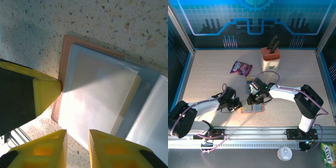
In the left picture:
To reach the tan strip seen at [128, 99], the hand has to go right.
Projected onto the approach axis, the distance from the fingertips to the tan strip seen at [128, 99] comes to 17 millimeters.
